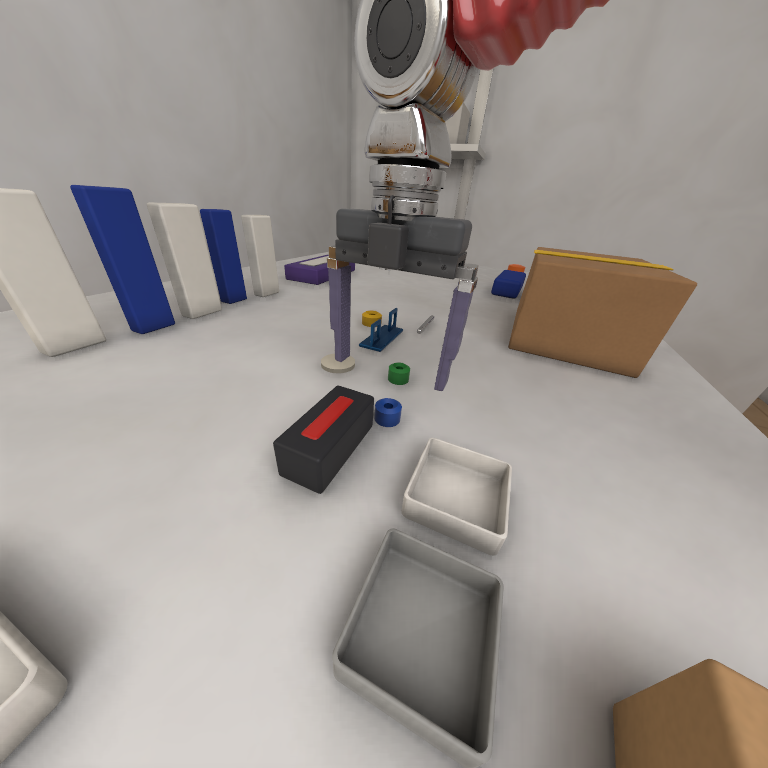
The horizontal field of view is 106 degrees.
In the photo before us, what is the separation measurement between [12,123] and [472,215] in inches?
77.47

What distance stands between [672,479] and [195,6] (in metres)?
1.862

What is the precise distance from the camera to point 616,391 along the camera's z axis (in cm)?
50.3

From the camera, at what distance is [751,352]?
1.649 m

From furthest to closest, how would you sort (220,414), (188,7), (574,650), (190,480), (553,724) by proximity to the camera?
(188,7) → (220,414) → (190,480) → (574,650) → (553,724)

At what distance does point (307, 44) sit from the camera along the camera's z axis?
4.742ft

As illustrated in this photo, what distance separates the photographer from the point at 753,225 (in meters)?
1.428

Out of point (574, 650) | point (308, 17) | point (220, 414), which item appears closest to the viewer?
point (574, 650)

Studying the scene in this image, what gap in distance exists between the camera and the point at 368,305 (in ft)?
2.680

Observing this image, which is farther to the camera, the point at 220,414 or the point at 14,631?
the point at 220,414

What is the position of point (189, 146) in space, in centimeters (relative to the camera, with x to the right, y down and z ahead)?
(-74.5, -90.9, 109.4)

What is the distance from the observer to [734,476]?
0.349 m

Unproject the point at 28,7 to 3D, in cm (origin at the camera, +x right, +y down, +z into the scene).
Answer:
(-87.2, -92.3, 70.1)

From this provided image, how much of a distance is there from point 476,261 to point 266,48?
4.970 ft

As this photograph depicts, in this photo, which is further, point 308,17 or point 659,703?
point 308,17

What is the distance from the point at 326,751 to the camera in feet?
0.505

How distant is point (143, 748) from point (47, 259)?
1.982 ft

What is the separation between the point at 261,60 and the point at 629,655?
2.051m

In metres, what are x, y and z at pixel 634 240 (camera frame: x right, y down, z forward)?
(1.426, -0.817, 1.627)

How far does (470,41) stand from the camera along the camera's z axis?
187mm

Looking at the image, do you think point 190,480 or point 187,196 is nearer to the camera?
point 190,480

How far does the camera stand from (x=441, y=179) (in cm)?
24.8

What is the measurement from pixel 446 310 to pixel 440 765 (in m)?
0.809
